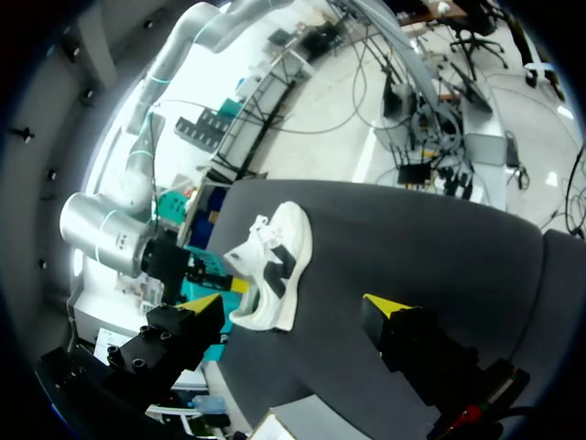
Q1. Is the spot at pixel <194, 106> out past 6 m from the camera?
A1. Nope.

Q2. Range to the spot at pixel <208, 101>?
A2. About 247.0 cm.

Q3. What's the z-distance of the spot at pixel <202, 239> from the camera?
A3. About 269.3 cm.

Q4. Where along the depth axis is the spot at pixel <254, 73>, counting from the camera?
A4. About 253.0 cm.

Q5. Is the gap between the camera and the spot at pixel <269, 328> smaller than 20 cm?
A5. Nope.

